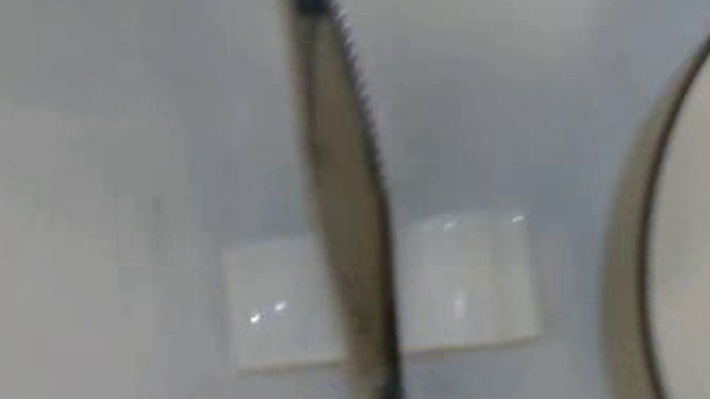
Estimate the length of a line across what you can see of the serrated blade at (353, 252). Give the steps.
True span ≈ 1.6 cm
Endpoints: (328, 257), (391, 245)
Span in the image = √((391 - 328)² + (257 - 245)²) = 64 px
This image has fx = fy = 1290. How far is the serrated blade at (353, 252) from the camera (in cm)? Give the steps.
Distance = focal length × true span / span in the image = 1290 × 1.6 / 64 = 32.2 cm
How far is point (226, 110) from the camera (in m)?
0.32
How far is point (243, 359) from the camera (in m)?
0.31
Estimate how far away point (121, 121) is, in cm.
33.0
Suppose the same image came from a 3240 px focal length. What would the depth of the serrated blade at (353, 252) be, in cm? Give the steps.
Distance = focal length × true span / span in the image = 3240 × 1.6 / 64 = 81.0 cm
